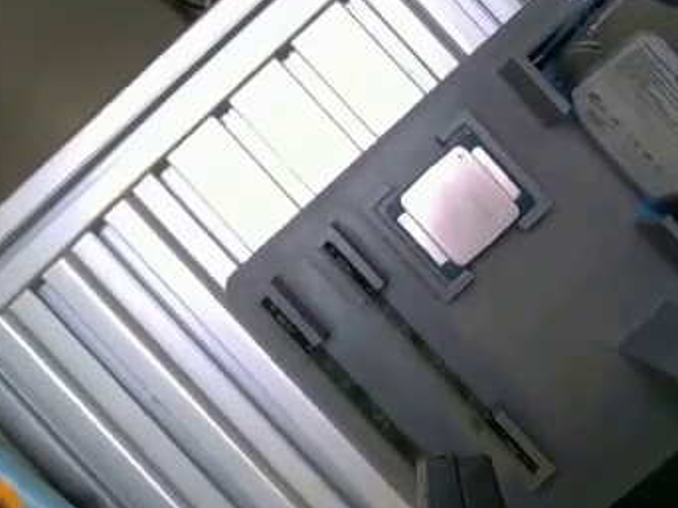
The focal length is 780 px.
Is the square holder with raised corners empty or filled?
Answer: Filled
Estimate depth: the ram @ (429,350).
Answer: 35.4 cm
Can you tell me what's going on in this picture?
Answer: A camera looks down at a grey fixture holding computer parts, including a processor and thin green circuit-board sticks, next to a bright silver metal frame.
How far off is the square silver processor @ (457,204) from whoever took this picture?
Answer: 33.9 cm
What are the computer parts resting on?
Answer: A flat grey fixture plate
Report the depth value at the spot at (396,386).
Answer: 35.7 cm
Does the spot at (661,97) lie beyond 20 cm of the camera?
Answer: yes
